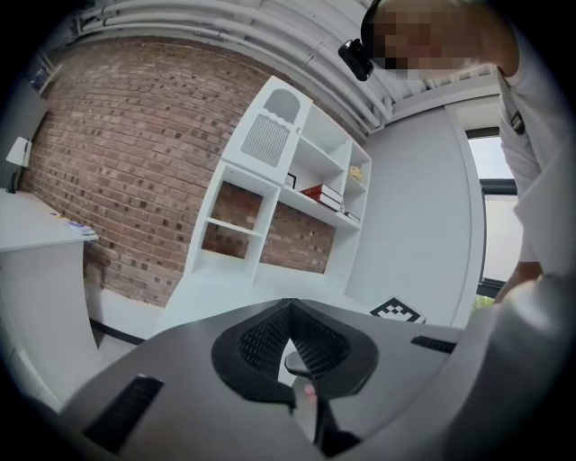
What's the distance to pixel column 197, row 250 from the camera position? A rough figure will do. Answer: 0.50 m
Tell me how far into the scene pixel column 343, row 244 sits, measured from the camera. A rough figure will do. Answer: 1.06 m
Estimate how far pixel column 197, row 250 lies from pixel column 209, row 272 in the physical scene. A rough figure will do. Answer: 0.14 m
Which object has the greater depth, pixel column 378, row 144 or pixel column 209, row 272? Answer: Pixel column 378, row 144
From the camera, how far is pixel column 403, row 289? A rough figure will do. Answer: 0.83 m
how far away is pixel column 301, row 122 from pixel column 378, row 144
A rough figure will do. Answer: 1.34 m
